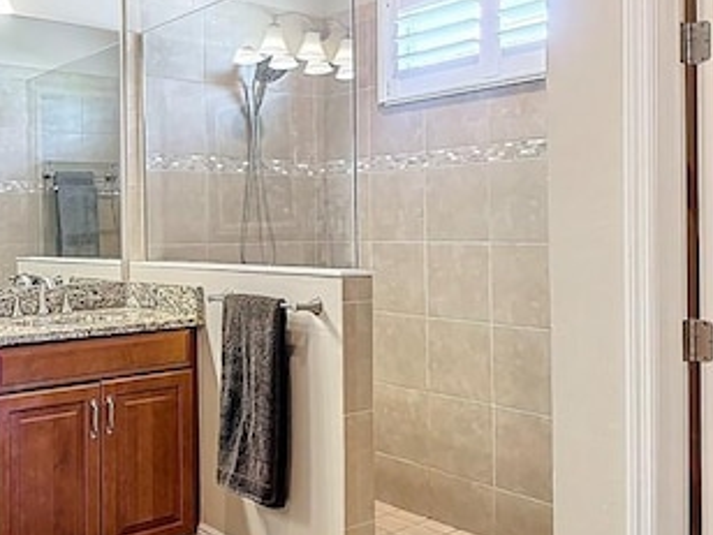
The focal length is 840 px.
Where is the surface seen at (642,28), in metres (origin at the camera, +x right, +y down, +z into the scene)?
(0.57, -0.49, 1.76)

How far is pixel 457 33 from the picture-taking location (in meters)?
3.39

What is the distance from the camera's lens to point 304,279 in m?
2.55

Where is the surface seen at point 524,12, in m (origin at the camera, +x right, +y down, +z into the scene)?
(0.61, -0.95, 3.16)

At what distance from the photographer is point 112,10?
3.24 m

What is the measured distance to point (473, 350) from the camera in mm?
3374

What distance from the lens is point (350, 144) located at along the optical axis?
3259 millimetres

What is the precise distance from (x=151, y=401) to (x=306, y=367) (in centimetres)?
62

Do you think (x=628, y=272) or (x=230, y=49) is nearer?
(x=628, y=272)

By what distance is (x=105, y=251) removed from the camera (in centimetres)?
323

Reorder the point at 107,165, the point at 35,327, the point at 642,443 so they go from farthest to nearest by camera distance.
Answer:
the point at 107,165 > the point at 35,327 > the point at 642,443

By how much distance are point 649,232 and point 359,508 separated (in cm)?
121

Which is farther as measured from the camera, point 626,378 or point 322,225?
point 322,225

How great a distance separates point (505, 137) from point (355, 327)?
1131mm

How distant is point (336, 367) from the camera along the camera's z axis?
2.48 m

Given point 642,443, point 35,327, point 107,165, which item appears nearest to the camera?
point 642,443

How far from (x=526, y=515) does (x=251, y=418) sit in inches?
47.0

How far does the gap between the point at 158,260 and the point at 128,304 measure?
0.69ft

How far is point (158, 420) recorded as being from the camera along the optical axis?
284cm

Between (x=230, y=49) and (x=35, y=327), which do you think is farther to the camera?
(x=230, y=49)

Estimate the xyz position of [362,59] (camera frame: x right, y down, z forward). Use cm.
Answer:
(2, -94, 374)

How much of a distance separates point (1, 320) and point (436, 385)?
5.66ft

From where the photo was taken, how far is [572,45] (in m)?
1.88
